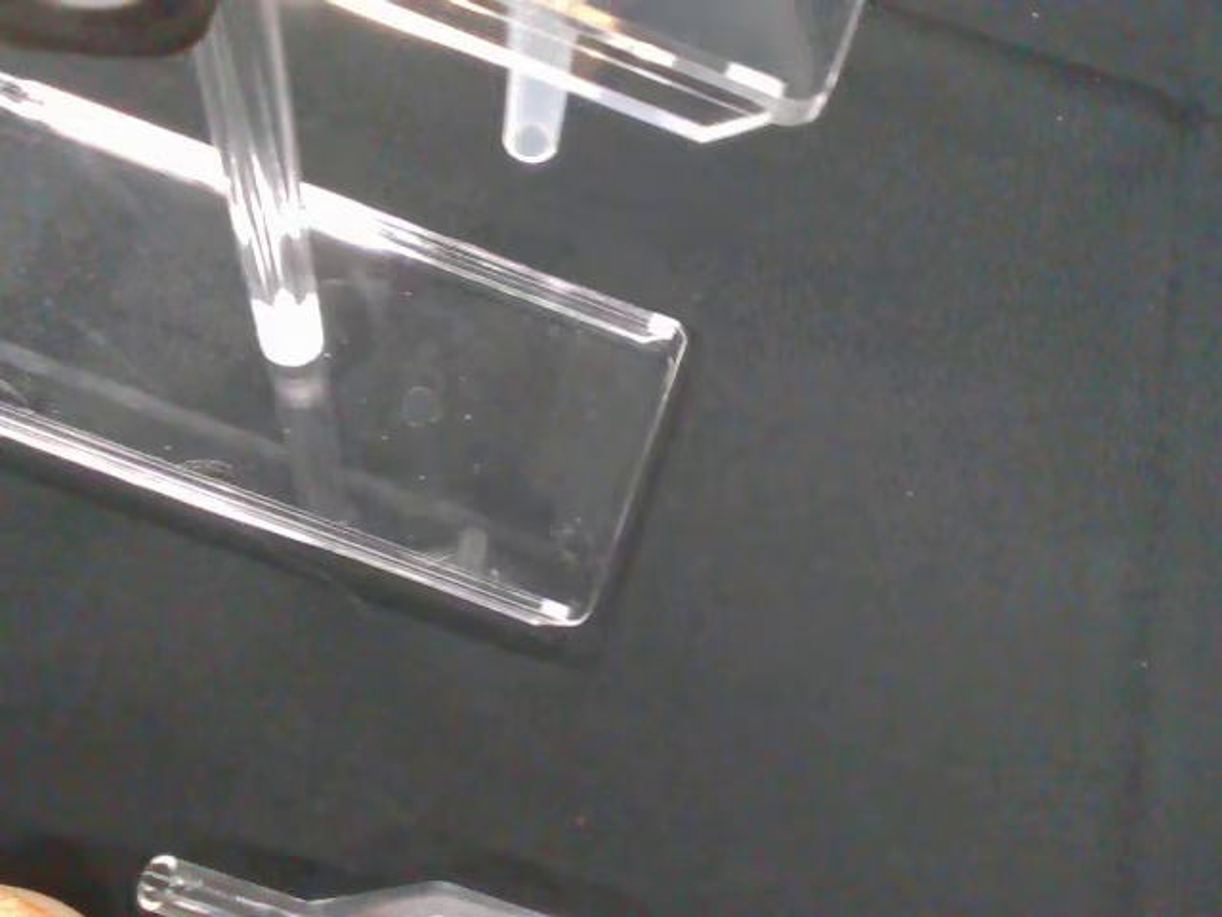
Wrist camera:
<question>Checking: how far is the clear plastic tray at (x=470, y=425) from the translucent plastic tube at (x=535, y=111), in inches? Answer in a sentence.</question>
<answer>The translucent plastic tube at (x=535, y=111) lies at a distance from the clear plastic tray at (x=470, y=425) of about 4.8 inches.</answer>
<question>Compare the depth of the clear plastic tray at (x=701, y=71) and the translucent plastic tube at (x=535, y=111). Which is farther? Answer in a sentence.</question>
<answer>Between the clear plastic tray at (x=701, y=71) and the translucent plastic tube at (x=535, y=111), the more distant from the lens is the translucent plastic tube.</answer>
